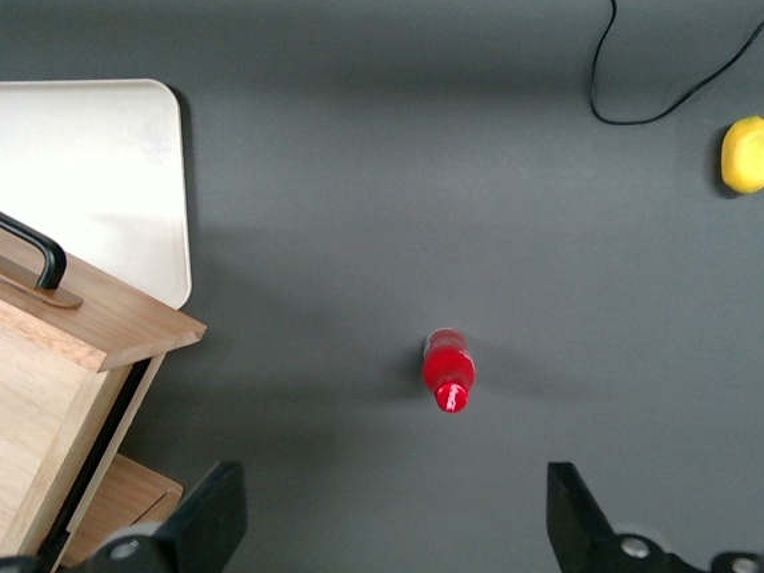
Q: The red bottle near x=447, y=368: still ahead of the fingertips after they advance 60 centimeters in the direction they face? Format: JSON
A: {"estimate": false}
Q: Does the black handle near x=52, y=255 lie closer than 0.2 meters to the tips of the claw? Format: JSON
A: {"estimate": false}
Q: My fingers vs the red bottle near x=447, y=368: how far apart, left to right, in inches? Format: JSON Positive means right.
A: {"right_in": 1.2}
